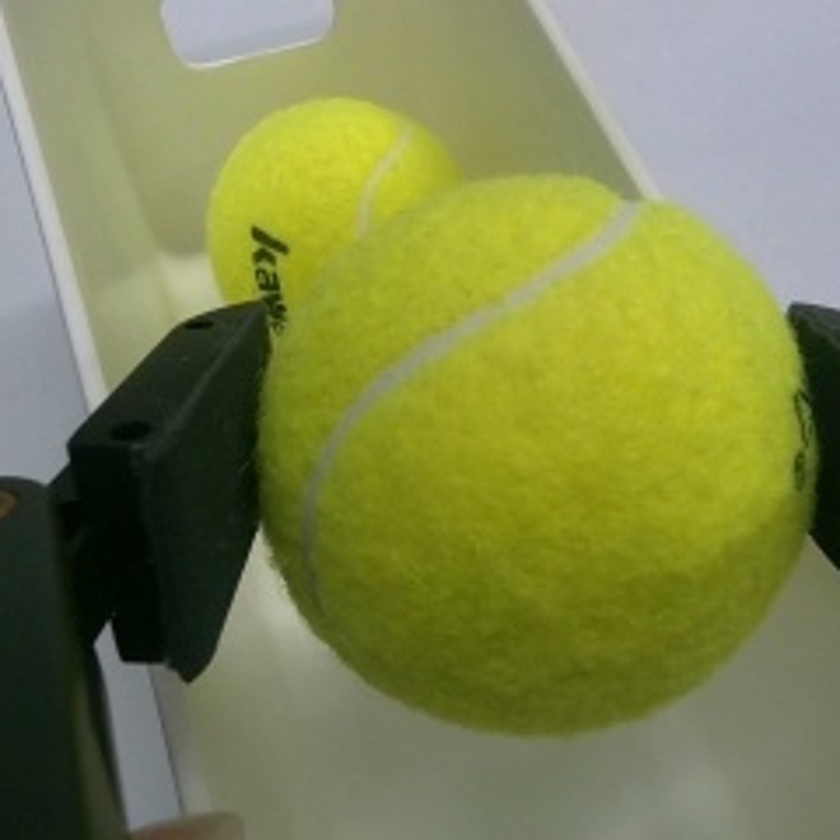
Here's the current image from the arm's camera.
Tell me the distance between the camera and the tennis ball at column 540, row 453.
3.0 in.
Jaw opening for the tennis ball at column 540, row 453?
2.6 in.
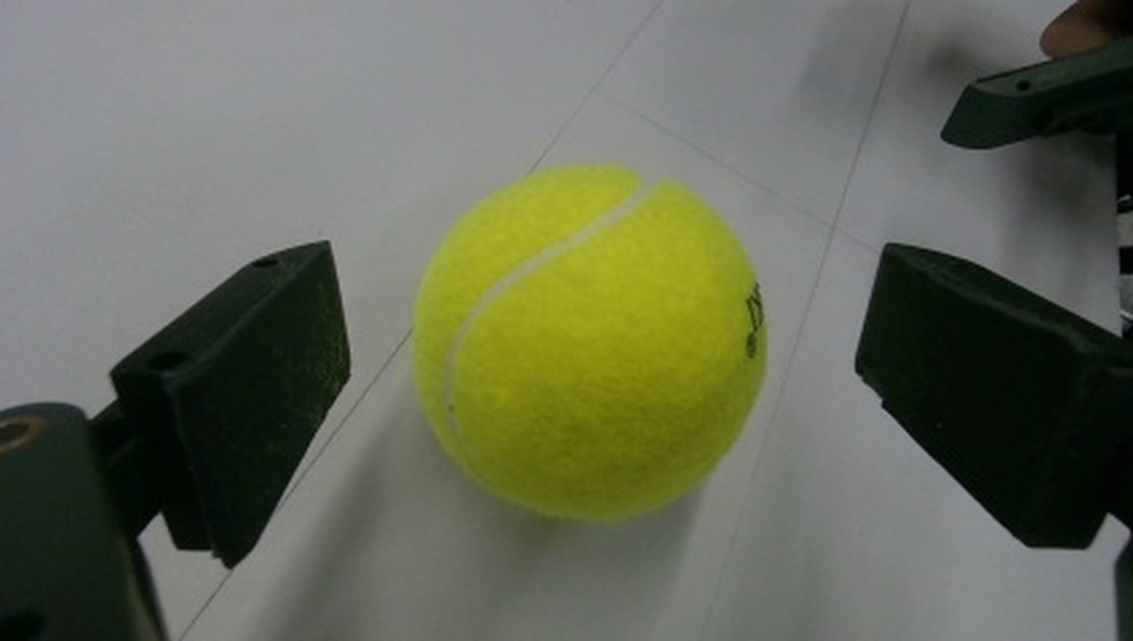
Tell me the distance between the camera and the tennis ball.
3.2 in.
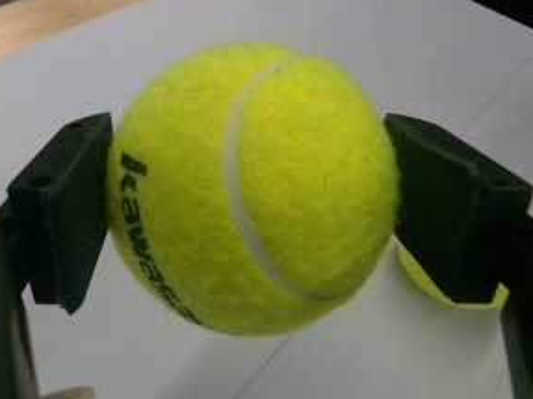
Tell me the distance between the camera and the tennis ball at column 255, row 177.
2.9 in.
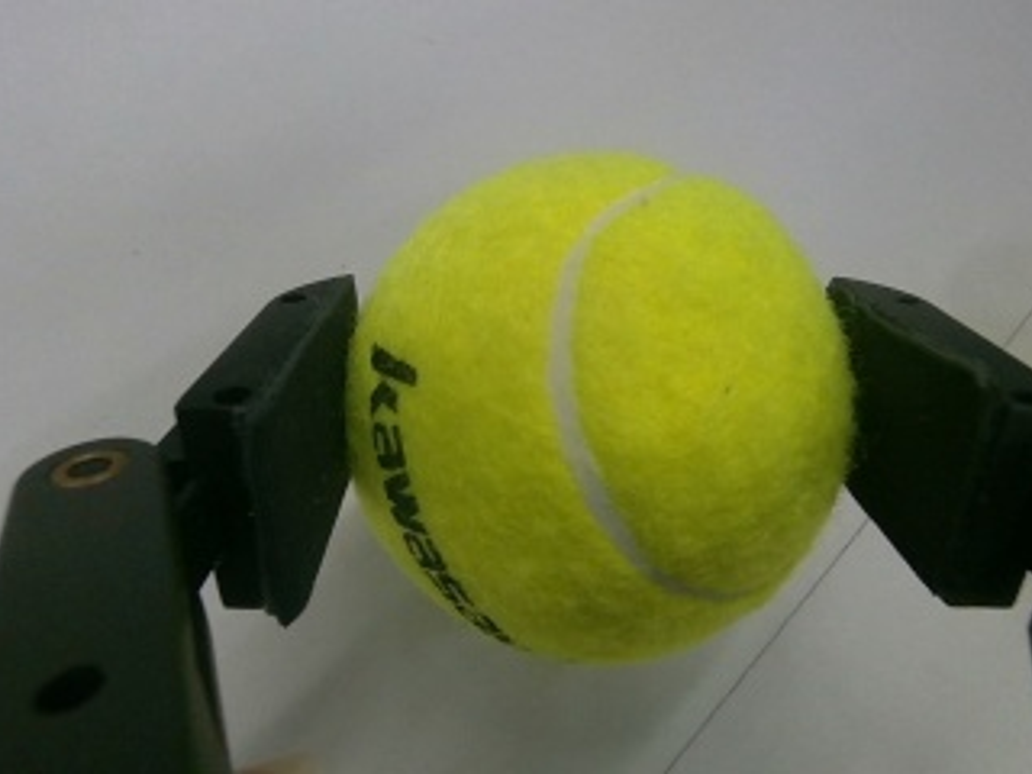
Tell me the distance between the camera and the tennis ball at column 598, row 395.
2.9 in.
